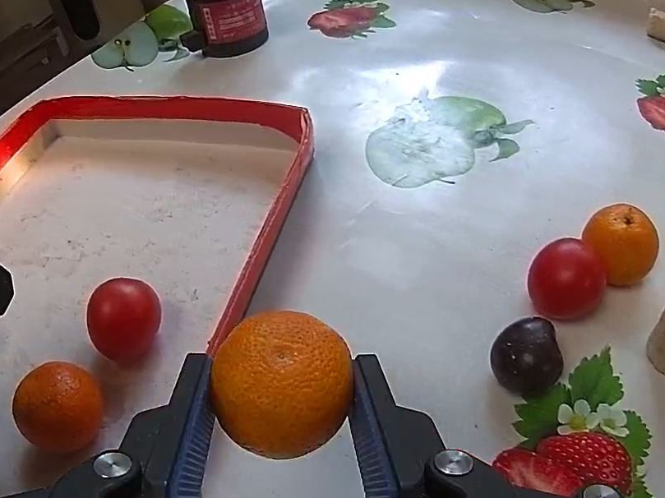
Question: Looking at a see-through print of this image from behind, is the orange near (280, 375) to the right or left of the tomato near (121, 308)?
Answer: left

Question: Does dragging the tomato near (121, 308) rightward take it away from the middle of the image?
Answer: no

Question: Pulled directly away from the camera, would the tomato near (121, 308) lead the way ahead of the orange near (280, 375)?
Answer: yes

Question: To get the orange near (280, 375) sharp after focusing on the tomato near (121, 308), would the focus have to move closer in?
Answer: yes

